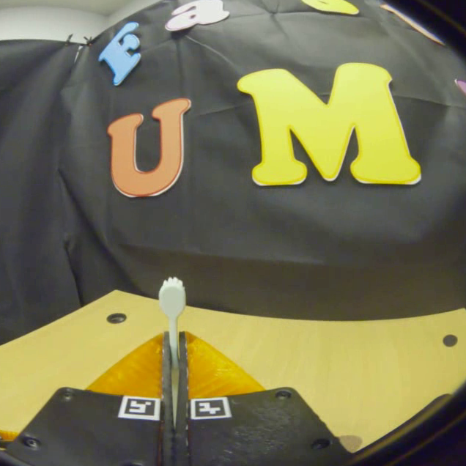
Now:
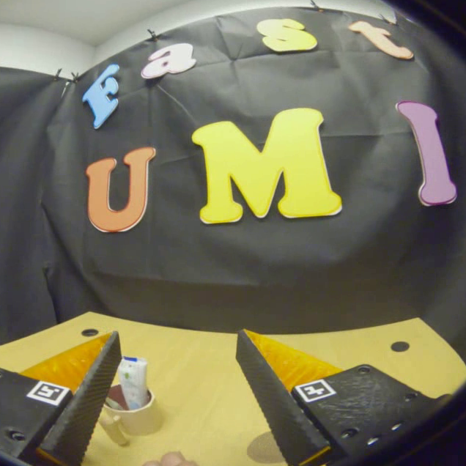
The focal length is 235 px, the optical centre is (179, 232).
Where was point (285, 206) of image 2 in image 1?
[359, 168]
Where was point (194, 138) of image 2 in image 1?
[240, 86]
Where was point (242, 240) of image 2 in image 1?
[305, 208]
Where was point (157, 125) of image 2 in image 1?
[190, 76]
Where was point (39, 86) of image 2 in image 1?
[49, 51]
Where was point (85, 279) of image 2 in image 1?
[110, 253]
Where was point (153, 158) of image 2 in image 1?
[188, 110]
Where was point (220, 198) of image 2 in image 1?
[277, 154]
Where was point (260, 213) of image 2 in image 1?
[329, 175]
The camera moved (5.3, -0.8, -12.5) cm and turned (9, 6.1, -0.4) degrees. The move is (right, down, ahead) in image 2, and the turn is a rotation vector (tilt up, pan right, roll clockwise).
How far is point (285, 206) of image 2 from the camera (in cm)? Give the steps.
Match in image 1: (359, 168)
Lens distortion: too large to triangulate
Estimated depth ≈ 52.6 cm
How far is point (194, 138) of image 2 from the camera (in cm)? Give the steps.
Match in image 1: (240, 86)
Lens distortion: too large to triangulate
Estimated depth ≈ 64.7 cm
